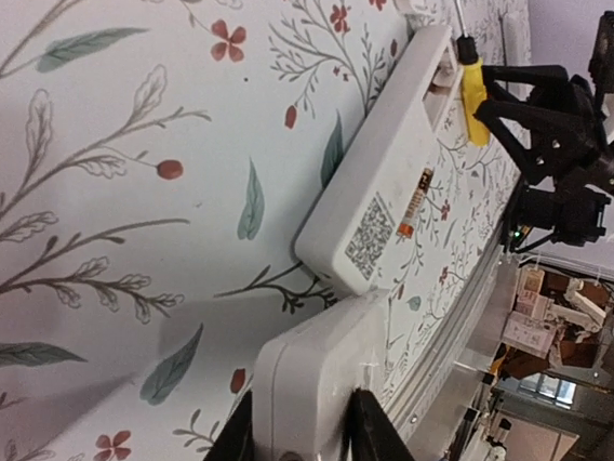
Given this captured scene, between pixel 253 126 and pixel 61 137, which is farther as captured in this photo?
pixel 253 126

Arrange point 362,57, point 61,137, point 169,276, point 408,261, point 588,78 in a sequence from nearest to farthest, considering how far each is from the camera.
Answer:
1. point 61,137
2. point 169,276
3. point 362,57
4. point 408,261
5. point 588,78

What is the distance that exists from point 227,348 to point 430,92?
162mm

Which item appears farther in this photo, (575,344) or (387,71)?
(575,344)

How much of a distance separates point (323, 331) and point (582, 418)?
480.0 centimetres

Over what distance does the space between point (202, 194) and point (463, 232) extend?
272mm

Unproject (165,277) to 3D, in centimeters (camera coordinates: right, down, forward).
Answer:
(-4.1, 1.4, 10.1)

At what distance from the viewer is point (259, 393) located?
2.79 inches

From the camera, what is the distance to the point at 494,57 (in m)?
0.316

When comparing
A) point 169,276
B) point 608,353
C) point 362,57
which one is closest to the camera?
point 169,276

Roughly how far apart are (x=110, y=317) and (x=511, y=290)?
2.775ft

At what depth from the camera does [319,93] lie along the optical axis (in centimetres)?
13.3

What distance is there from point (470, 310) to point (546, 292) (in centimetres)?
113.7

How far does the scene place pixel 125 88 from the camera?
7.9cm

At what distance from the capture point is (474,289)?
1.337 feet

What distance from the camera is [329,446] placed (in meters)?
0.076

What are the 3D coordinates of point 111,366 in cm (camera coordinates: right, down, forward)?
(-5.6, 3.9, 9.1)

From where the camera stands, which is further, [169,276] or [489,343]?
[489,343]

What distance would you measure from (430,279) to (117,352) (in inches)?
9.19

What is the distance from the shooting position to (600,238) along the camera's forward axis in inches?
25.31

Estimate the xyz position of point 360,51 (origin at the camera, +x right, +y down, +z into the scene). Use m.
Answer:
(0.023, -0.078, 0.147)

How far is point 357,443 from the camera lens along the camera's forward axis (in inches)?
3.34

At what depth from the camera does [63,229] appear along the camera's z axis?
75 mm
